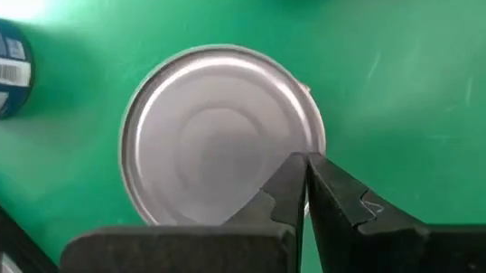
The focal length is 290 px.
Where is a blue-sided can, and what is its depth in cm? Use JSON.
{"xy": [10, 73], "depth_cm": 19.6}
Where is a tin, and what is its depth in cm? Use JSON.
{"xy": [223, 114], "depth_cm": 11.9}
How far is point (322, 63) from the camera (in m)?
0.18
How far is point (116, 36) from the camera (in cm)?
20.4
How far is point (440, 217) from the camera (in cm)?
17.5
